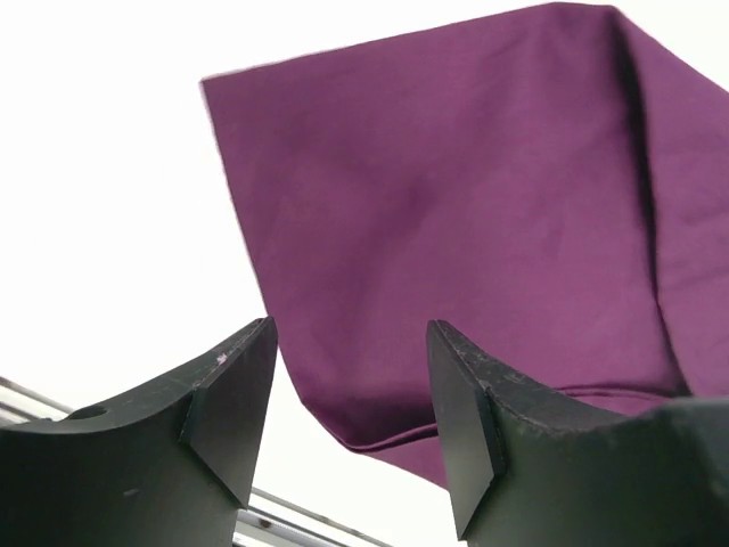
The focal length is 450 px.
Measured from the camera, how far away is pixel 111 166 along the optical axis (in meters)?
0.183

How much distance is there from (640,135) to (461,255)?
3.63 inches

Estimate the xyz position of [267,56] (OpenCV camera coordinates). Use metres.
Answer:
(-0.038, -0.085, 0.169)

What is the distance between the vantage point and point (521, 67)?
0.176 m

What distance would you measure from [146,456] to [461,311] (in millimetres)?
175

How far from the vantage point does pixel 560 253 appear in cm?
21.2

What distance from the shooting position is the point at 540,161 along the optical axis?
193 millimetres

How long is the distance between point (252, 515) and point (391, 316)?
0.534ft

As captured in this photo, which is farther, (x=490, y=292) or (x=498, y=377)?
(x=490, y=292)

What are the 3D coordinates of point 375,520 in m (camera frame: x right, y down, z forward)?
(0.005, 0.153, 0.281)

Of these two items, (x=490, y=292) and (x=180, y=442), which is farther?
(x=490, y=292)

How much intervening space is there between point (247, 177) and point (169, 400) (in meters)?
0.125

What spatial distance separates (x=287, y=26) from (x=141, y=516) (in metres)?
0.164

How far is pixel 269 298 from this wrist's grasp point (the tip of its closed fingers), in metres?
0.075

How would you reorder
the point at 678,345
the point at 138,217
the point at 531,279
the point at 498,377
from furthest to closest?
the point at 678,345, the point at 531,279, the point at 138,217, the point at 498,377

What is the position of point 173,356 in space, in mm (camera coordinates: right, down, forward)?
(-99, 39, 226)

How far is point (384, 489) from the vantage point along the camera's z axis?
0.884 ft

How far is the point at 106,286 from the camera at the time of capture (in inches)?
8.15

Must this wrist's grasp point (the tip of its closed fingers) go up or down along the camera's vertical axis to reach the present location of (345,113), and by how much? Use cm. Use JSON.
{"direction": "up", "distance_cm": 8.3}

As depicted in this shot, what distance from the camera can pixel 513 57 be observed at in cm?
17.4

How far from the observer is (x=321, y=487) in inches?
10.41

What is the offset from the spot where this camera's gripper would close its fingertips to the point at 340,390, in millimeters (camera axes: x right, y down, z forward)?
(-9, 42, 85)

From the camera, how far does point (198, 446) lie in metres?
0.084

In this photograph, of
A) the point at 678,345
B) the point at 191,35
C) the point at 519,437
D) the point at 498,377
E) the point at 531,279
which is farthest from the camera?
the point at 678,345

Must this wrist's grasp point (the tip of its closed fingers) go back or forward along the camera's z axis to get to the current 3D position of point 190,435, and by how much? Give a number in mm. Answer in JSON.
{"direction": "back", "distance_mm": 69}

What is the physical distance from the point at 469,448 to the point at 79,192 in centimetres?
18.6
